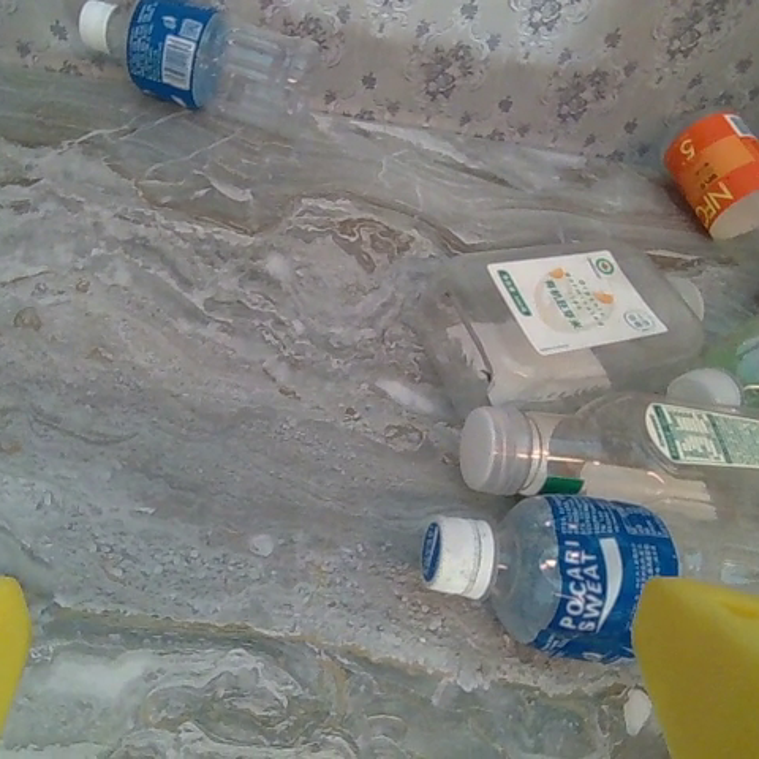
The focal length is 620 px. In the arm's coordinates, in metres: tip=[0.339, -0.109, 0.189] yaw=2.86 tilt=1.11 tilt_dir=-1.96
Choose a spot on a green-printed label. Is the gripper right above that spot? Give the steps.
Green-printed label: pixel (661, 446)
Going straight down, the gripper lands at: (233, 753)
Gap right in the image: about 0.174 m
Gap up in the image: about 0.116 m
Image right, in the arm's axes = (cos(yaw), sin(yaw)) = (cos(2.86), sin(2.86)) = (-0.961, 0.278)
Image up, in the arm's axes = (-sin(yaw), cos(yaw)) = (-0.278, -0.961)
Move = gap right * image right + gap up * image up = 0.174 * (-0.961, 0.278) + 0.116 * (-0.278, -0.961) = (-0.199, -0.063) m
Target = tip + move = (0.339, -0.109) + (-0.199, -0.063) = (0.140, -0.172) m
Length of the move = sqrt((-0.199)^2 + (-0.063)^2) = 0.209 m
Lined up (within 0.02 m)? 0.209 >= 0.02, so no
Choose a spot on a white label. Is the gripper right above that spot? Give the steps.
White label: pixel (551, 309)
Going straight down, the gripper lands at: (233, 753)
Gap right in the image: about 0.141 m
Gap up in the image: about 0.197 m
Image right, in the arm's axes = (cos(yaw), sin(yaw)) = (cos(2.86), sin(2.86)) = (-0.961, 0.278)
Image up, in the arm's axes = (-sin(yaw), cos(yaw)) = (-0.278, -0.961)
Move = gap right * image right + gap up * image up = 0.141 * (-0.961, 0.278) + 0.197 * (-0.278, -0.961) = (-0.190, -0.150) m
Target = tip + move = (0.339, -0.109) + (-0.190, -0.150) = (0.149, -0.259) m
Length of the move = sqrt((-0.190)^2 + (-0.150)^2) = 0.242 m
Lined up (within 0.02 m)? 0.242 >= 0.02, so no
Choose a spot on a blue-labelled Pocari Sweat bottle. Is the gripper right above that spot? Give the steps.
Blue-labelled Pocari Sweat bottle: pixel (582, 579)
Going straight down, the gripper lands at: (233, 753)
Gap right in the image: about 0.120 m
Gap up in the image: about 0.053 m
Image right, in the arm's axes = (cos(yaw), sin(yaw)) = (cos(2.86), sin(2.86)) = (-0.961, 0.278)
Image up, in the arm's axes = (-sin(yaw), cos(yaw)) = (-0.278, -0.961)
Move = gap right * image right + gap up * image up = 0.120 * (-0.961, 0.278) + 0.053 * (-0.278, -0.961) = (-0.130, -0.018) m
Target = tip + move = (0.339, -0.109) + (-0.130, -0.018) = (0.209, -0.127) m
Length of the move = sqrt((-0.130)^2 + (-0.018)^2) = 0.131 m
Lined up (within 0.02 m)? 0.131 >= 0.02, so no
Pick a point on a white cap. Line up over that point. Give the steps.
White cap: pixel (97, 26)
Going straight down, the gripper lands at: (233, 753)
Gap right in the image: about -0.134 m
Gap up in the image: about 0.409 m
Image right, in the arm's axes = (cos(yaw), sin(yaw)) = (cos(2.86), sin(2.86)) = (-0.961, 0.278)
Image up, in the arm's axes = (-sin(yaw), cos(yaw)) = (-0.278, -0.961)
Move = gap right * image right + gap up * image up = -0.134 * (-0.961, 0.278) + 0.409 * (-0.278, -0.961) = (0.015, -0.430) m
Target = tip + move = (0.339, -0.109) + (0.015, -0.430) = (0.354, -0.539) m
Length of the move = sqrt(0.015^2 + (-0.430)^2) = 0.430 m
Lined up before the move (within 0.02 m)? 0.430 >= 0.02, so no
